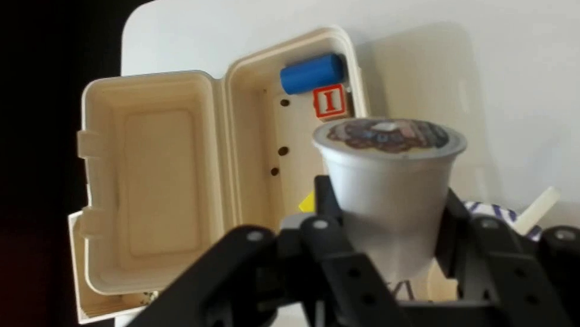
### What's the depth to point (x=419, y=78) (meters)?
I'd say 0.429 meters.

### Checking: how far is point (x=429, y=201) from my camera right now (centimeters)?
Looks like 13.5 centimeters.

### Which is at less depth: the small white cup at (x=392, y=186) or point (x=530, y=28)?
That would be the small white cup at (x=392, y=186).

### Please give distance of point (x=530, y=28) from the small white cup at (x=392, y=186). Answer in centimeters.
Approximately 33.7 centimeters.

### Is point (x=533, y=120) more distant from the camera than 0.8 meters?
nope

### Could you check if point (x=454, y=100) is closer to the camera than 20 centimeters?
nope

